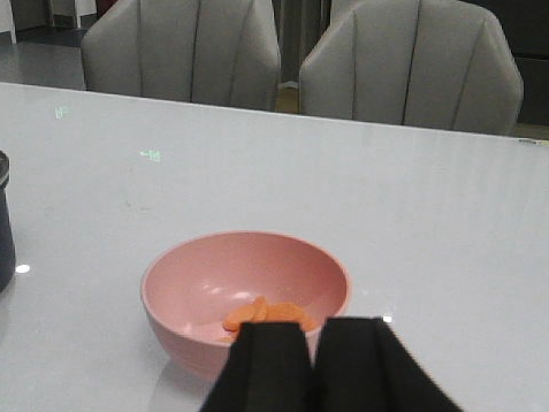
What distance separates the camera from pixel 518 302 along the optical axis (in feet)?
1.50

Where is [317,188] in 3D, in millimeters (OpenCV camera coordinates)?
(50, -21, 662)

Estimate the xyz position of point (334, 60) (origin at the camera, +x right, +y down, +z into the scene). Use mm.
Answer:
(134, -325, 1257)

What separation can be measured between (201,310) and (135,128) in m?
0.48

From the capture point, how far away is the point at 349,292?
374mm

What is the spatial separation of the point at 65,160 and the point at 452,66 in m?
0.90

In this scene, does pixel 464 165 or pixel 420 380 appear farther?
pixel 464 165

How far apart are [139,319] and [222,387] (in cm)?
35.3

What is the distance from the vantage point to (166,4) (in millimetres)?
1376

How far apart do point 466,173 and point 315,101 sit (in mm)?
587

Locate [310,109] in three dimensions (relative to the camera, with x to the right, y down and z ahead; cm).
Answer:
(8.0, -21.4, 125.4)

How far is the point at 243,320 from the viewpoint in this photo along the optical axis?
1.342ft

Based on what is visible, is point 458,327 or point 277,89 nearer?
point 458,327

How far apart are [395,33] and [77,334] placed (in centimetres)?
108.7

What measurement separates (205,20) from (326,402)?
4.548 feet

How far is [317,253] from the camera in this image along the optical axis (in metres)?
0.42

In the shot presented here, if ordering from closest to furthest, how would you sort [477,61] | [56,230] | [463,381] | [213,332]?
1. [463,381]
2. [213,332]
3. [56,230]
4. [477,61]

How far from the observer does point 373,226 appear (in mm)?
576

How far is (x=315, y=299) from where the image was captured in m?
0.42

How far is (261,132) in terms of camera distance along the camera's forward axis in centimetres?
84.1

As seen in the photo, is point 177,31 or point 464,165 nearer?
point 464,165

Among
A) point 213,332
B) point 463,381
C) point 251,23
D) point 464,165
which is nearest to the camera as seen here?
point 463,381

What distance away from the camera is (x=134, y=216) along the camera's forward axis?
582 millimetres
